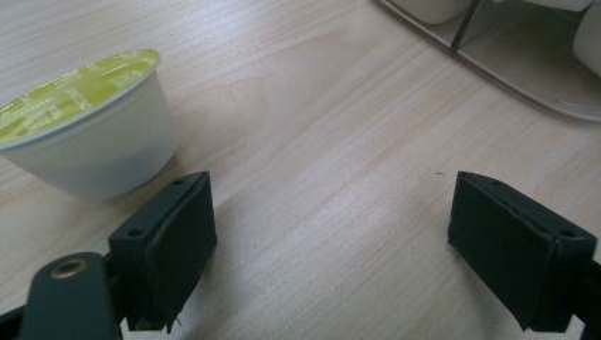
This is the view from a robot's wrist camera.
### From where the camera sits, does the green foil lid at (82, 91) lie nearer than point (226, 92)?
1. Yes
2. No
1.

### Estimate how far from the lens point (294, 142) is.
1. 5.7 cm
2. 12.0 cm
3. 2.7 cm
2.

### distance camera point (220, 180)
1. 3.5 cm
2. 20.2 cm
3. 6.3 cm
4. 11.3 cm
4.

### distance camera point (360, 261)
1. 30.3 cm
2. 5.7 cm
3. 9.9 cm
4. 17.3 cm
3.

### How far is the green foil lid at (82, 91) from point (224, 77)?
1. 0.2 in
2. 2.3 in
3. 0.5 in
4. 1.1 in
2.

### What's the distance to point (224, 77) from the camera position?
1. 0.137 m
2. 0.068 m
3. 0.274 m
1.

